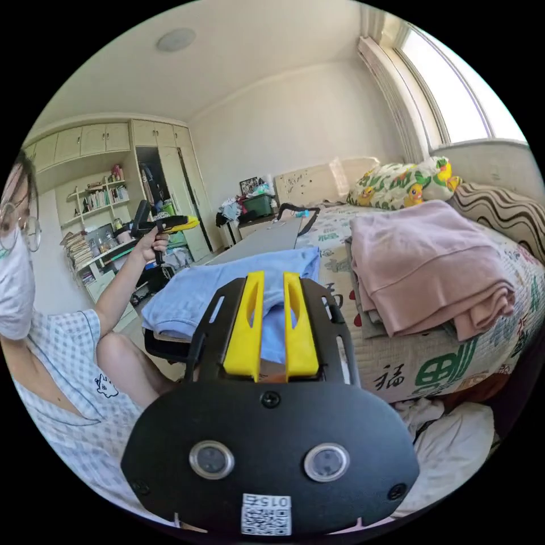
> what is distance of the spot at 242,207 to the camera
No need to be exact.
Roughly 2.4 meters from the viewpoint.
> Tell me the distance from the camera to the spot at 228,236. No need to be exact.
2.6 meters or so.
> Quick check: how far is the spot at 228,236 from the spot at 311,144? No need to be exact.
About 2.0 meters, straight-line.
